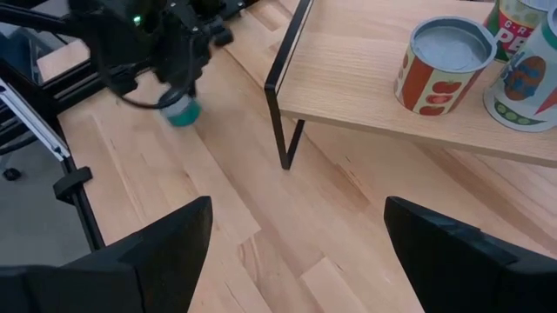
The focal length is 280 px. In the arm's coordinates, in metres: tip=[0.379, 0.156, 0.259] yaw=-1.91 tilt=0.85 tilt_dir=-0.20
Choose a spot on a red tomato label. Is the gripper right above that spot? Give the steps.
Red tomato label: pixel (446, 88)
Going straight down, the gripper lands at: (320, 272)
Offset right in the image ≈ 0.115 m
Offset up in the image ≈ 0.123 m
Image right, in the arm's axes = (cos(yaw), sin(yaw)) = (cos(-1.91), sin(-1.91)) = (-0.333, -0.943)
Image up, in the arm's axes = (-sin(yaw), cos(yaw)) = (0.943, -0.333)
Move = offset right * image right + offset up * image up = 0.115 * (-0.333, -0.943) + 0.123 * (0.943, -0.333) = (0.078, -0.149) m
New position = tip + move = (0.379, 0.156) + (0.078, -0.149) = (0.457, 0.007) m
Distance to move = sqrt(0.078^2 + (-0.149)^2) = 0.168 m
Lined up (within 0.02 m)? 0.168 >= 0.02, so no
